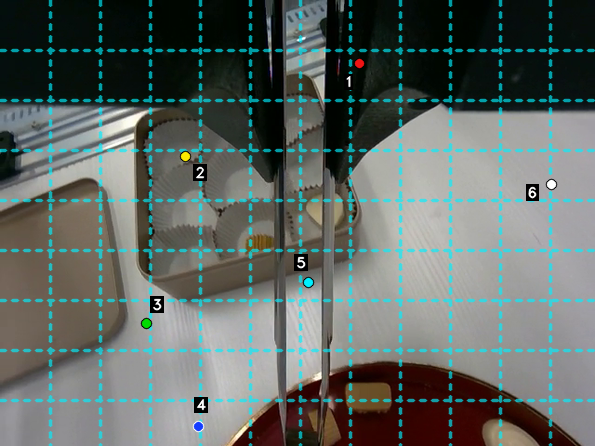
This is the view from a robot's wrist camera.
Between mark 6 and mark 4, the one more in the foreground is mark 4.
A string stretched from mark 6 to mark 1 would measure 0.343 m.
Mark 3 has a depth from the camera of 0.325 m.
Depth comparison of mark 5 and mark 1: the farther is mark 5.
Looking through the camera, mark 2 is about 0.383 m away.
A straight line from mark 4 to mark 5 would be 0.143 m long.
